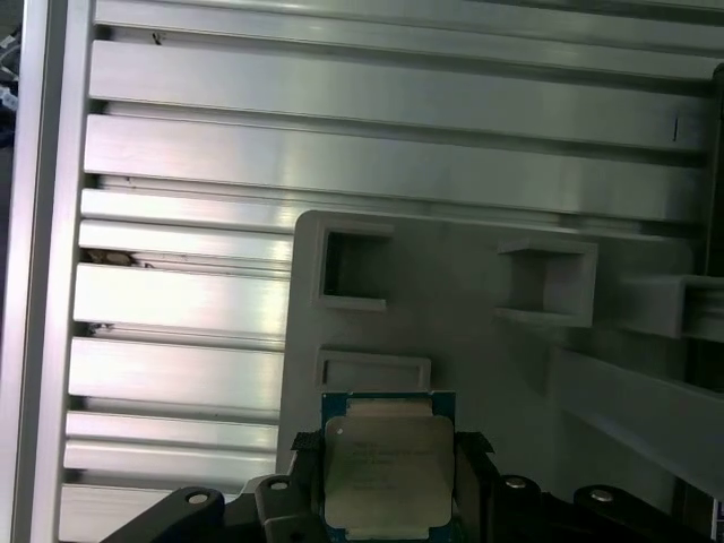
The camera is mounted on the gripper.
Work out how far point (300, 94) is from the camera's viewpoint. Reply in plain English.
Measured from the camera, point (300, 94) is 23.8 centimetres away.
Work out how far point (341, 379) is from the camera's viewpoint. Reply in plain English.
Measured from the camera, point (341, 379) is 22.4 centimetres away.
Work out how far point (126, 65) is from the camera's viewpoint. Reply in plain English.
Measured from the camera, point (126, 65) is 23.5 centimetres away.
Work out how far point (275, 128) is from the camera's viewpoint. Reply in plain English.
Measured from the camera, point (275, 128) is 23.8 centimetres away.
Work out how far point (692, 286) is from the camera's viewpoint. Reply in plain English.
Measured from the camera, point (692, 286) is 20.6 centimetres away.
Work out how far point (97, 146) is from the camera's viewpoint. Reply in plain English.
Measured from the camera, point (97, 146) is 23.5 centimetres away.
